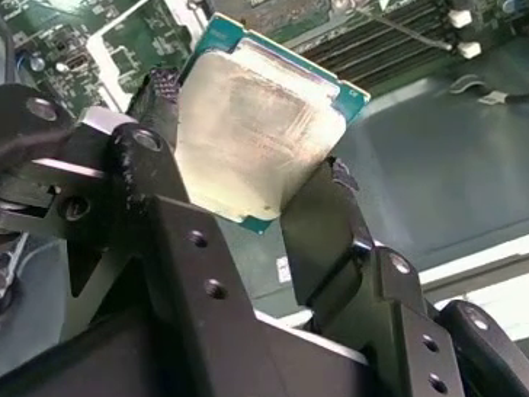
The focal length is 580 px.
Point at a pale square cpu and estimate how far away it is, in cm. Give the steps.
Position in the image: (257, 134)
Endpoints: (179, 92), (316, 166)
Span in pixels = sqrt((316 - 179)**2 + (166 - 92)**2) = 156 px
Actual span ~ 4.1 cm
Distance from the camera = focal length * actual span / span in pixels = 580 * 4.1 / 156 = 15.2 cm
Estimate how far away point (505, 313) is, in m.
0.478
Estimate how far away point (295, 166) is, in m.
0.151
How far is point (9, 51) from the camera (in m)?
0.309
